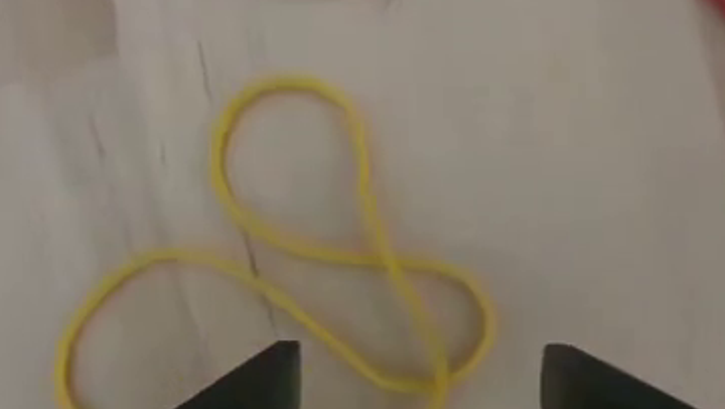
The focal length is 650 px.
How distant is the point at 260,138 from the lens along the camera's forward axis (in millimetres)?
127

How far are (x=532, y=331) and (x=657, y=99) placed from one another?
0.170ft

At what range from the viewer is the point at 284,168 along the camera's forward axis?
0.127m

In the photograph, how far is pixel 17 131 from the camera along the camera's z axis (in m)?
0.126

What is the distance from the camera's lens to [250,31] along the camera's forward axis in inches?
5.04

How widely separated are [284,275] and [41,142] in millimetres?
53

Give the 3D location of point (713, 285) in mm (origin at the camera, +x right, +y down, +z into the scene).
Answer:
(71, 16, 129)

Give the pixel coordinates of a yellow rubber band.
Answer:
(307,325)

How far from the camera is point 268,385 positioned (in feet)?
0.276

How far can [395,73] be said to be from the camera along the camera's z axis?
0.421ft

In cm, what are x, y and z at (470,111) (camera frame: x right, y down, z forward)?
(2.1, -1.8, 12.9)

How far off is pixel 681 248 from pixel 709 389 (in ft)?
0.096

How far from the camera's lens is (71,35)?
0.417ft

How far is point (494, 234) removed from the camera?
0.128 meters

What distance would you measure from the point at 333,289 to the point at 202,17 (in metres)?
0.058
